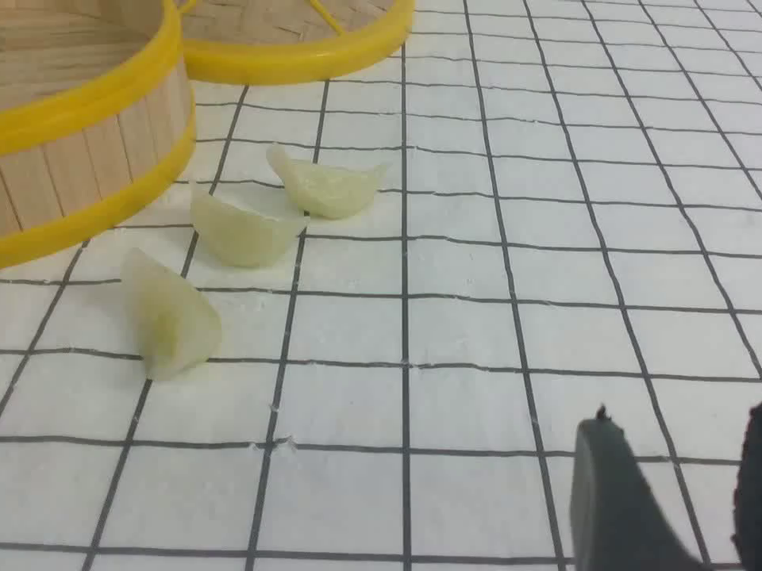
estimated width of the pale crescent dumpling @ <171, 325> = 3.3 centimetres
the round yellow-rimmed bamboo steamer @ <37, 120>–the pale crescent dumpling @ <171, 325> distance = 10.2 centimetres
